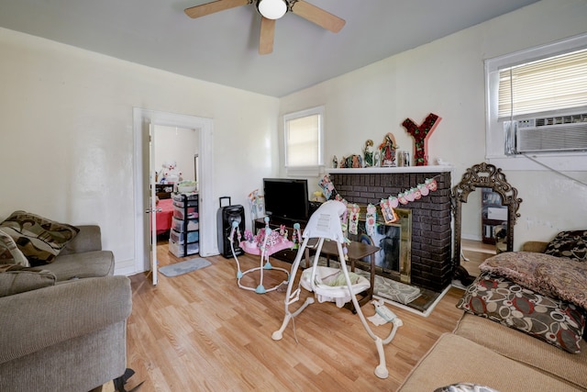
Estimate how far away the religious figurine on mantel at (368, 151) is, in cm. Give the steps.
Endpoints: (368, 139), (368, 167)
Real size ≈ 36.6 cm
Size in the image = 167 − 139 = 28 px
Focal length ≈ 260 px
Distance from the camera = focal length × real size / size in the image = 260 × 36.6 / 28 = 339.9 cm
